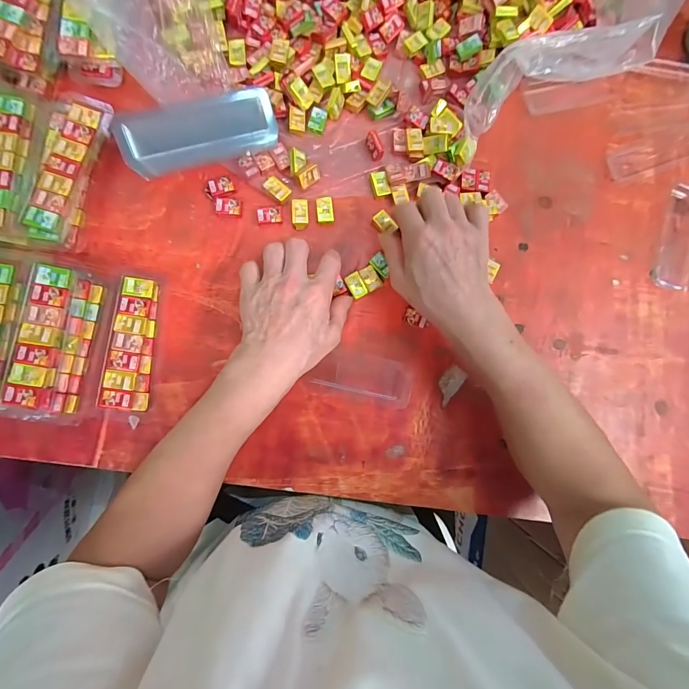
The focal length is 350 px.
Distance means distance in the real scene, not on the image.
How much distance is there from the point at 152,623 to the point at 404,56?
55.5cm

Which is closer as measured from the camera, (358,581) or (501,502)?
(358,581)

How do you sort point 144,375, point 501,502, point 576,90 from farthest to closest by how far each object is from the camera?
point 576,90
point 501,502
point 144,375

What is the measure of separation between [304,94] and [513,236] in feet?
0.887

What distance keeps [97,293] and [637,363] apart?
57.8cm

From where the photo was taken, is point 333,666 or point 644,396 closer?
point 333,666

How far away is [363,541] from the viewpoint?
305mm

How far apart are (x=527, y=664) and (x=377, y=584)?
0.352ft

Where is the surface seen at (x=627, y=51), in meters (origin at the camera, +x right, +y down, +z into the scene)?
(0.323, -0.335, 0.403)

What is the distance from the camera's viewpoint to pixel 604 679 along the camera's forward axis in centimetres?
19.2

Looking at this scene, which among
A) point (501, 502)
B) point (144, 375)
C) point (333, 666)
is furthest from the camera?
point (501, 502)

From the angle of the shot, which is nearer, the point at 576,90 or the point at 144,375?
the point at 144,375

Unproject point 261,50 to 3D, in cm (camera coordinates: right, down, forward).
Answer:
(-8.8, -31.0, 37.1)

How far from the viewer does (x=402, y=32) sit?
0.392m

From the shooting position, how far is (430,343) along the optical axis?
0.371m

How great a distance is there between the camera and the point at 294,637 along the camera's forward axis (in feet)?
0.688

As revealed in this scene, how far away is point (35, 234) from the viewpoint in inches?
12.27

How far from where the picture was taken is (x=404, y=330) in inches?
14.51

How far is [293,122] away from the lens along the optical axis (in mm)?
369

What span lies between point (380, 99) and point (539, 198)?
0.693 ft

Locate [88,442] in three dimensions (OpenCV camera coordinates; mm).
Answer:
(-237, 91, 326)

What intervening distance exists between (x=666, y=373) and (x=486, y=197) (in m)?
0.290

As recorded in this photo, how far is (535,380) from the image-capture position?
29.4 centimetres
